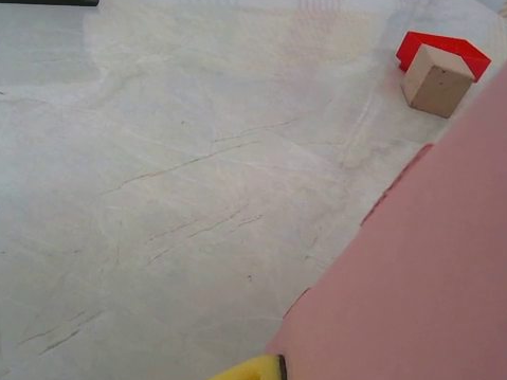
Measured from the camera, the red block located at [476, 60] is 12 in away.
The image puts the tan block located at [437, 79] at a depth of 10 in.
